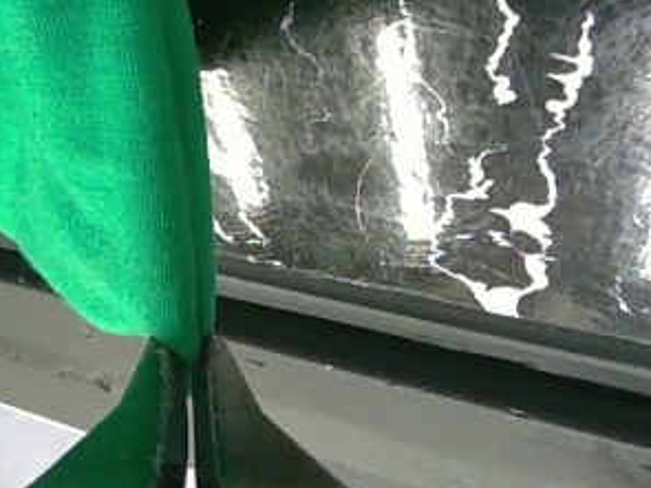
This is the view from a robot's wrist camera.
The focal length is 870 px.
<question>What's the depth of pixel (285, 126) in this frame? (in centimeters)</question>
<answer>16.6 cm</answer>
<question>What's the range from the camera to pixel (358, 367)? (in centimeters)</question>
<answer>23.6 cm</answer>
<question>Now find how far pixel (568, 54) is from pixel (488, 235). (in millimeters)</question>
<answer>49 mm</answer>
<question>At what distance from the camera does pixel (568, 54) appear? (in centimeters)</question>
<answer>13.1 cm</answer>
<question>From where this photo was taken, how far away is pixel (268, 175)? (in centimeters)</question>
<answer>18.0 cm</answer>
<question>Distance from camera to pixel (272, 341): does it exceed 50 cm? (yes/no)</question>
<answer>no</answer>
